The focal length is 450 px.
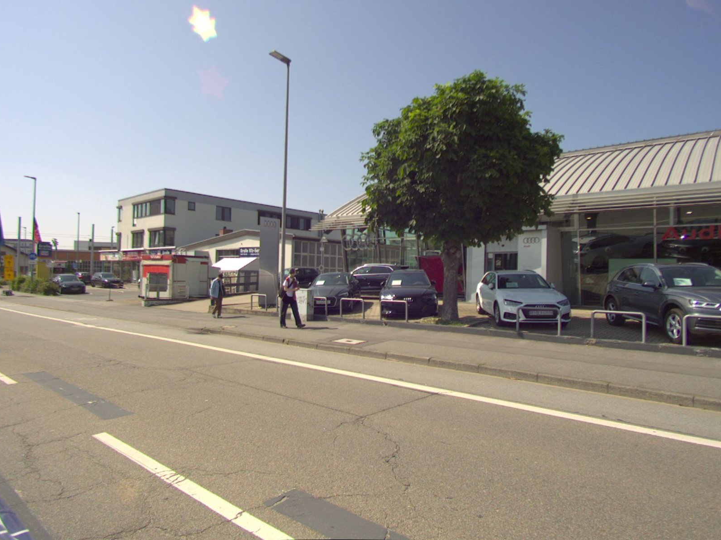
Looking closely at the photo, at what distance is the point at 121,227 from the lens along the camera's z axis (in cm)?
5760

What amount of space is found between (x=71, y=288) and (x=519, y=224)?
3543cm

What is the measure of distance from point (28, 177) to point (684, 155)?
4249cm

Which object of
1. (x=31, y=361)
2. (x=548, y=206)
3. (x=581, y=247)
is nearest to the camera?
(x=31, y=361)

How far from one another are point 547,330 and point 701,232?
7462 mm

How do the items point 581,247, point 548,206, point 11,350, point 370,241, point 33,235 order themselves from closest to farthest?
point 11,350 → point 548,206 → point 581,247 → point 370,241 → point 33,235

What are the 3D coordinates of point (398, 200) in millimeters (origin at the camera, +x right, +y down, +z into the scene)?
(1052, -1917, 12664)

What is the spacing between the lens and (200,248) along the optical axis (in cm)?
4424

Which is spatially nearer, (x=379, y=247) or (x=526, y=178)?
(x=526, y=178)

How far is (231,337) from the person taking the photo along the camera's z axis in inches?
476

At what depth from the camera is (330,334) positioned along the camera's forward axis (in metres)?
11.9

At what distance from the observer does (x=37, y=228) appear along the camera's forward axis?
49.8m

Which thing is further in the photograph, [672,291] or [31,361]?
[672,291]

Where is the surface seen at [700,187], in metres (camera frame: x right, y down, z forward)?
(11.12, -2.62, 15.25)

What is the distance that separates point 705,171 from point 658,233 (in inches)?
93.9

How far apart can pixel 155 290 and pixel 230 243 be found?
673 inches

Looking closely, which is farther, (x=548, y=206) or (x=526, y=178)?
(x=548, y=206)

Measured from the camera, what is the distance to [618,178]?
17542 millimetres

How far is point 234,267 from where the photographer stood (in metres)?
29.8

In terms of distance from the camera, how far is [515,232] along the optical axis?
13650 mm

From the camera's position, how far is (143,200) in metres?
53.3

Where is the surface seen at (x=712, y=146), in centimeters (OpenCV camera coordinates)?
(1359, -467, 1800)

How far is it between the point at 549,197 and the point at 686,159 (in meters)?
8.81
